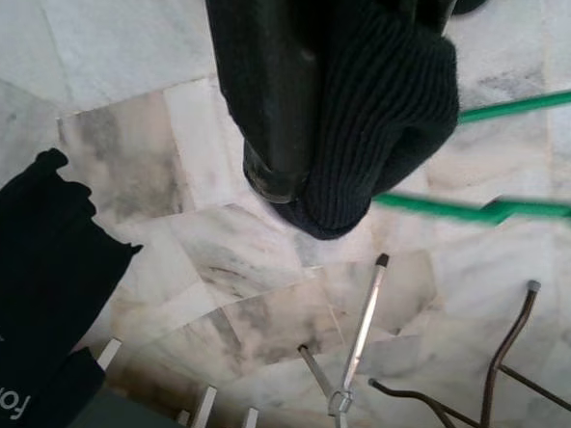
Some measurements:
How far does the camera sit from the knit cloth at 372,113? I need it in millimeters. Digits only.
63
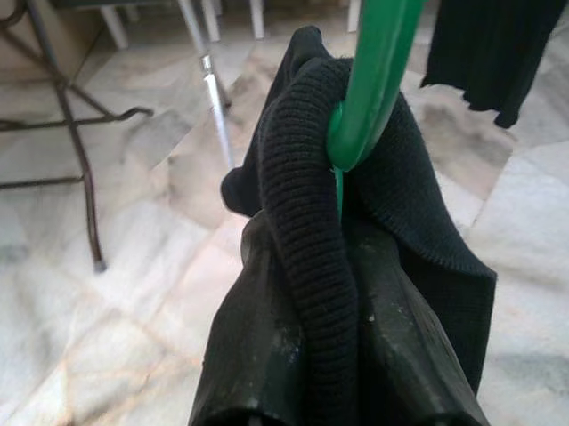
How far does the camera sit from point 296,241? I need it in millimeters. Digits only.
61
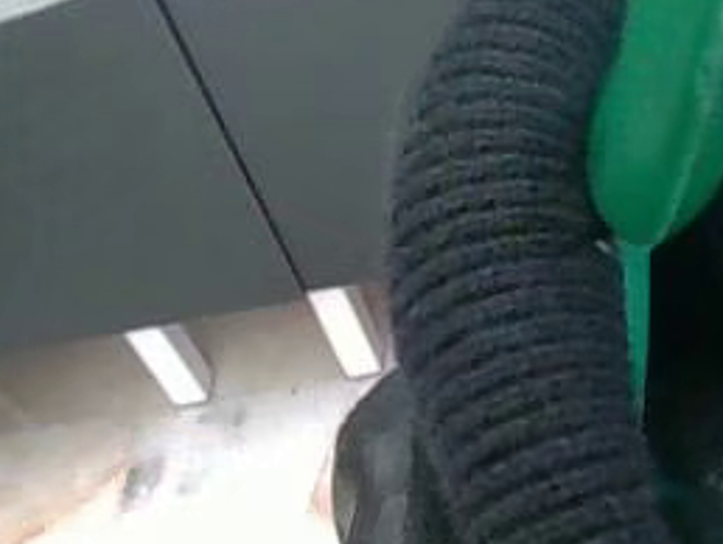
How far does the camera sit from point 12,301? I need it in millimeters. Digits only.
915
